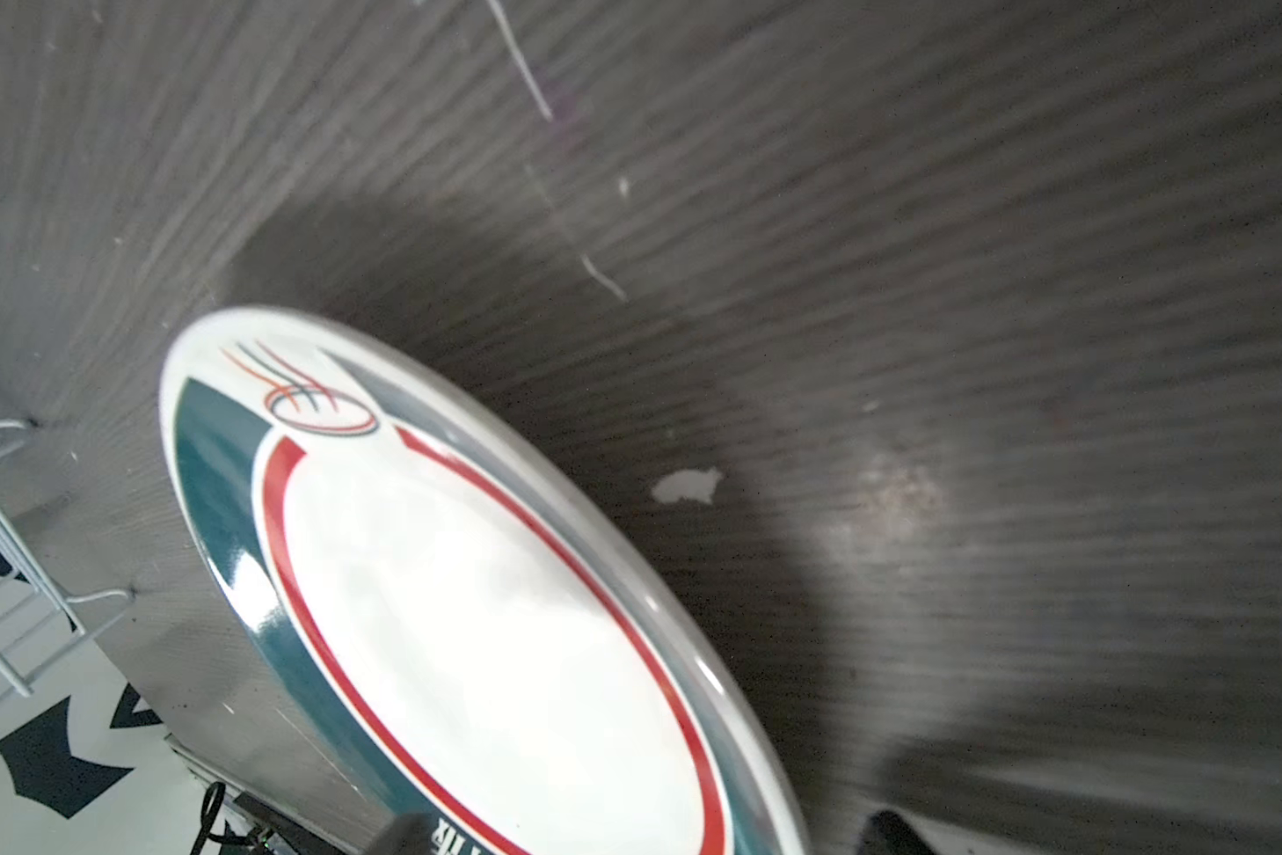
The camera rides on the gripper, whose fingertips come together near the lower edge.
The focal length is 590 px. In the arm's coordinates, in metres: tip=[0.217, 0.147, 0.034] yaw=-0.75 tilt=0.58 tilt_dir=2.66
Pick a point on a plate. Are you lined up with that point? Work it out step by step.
Plate: pixel (504, 674)
Spot straight below the gripper: (700, 776)
Error right in the image ≈ -0.051 m
Error up in the image ≈ -0.010 m (measured parallel to the ground, though from here the point appears above the landing spot)
Image right, in the arm's axes = (cos(yaw), sin(yaw)) = (cos(-0.75), sin(-0.75)) = (0.732, -0.682)
Image up, in the arm's axes = (-sin(yaw), cos(yaw)) = (0.682, 0.732)
Move = error right × image right + error up × image up = -0.051 × (0.732, -0.682) + (-0.010) × (0.682, 0.732) = (-0.044, 0.027) m
New position = tip + move = (0.217, 0.147) + (-0.044, 0.027) = (0.173, 0.174) m
Distance to move = √((-0.044)² + 0.027²) = 0.052 m
Lined up (within 0.02 m)? 0.052 ≥ 0.02, so no
